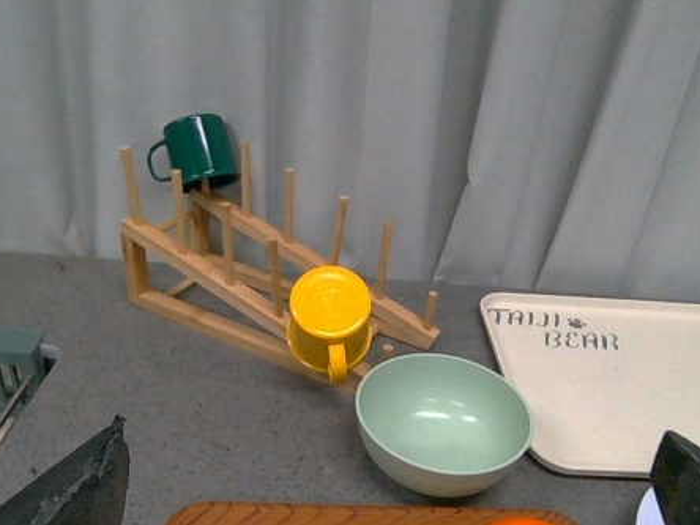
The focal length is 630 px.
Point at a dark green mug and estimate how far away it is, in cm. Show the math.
Location: (199, 150)
Opposite edges: (186, 117), (196, 187)
Size in the image = √((196 − 186)² + (187 − 117)²) = 71 px
Physical size ≈ 7.4 cm
Depth = focal length × physical size / size in the image = 630 × 7.4 / 71 = 65.7 cm
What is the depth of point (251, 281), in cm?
71.2
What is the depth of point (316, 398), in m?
0.582
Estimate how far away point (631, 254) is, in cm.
74.6
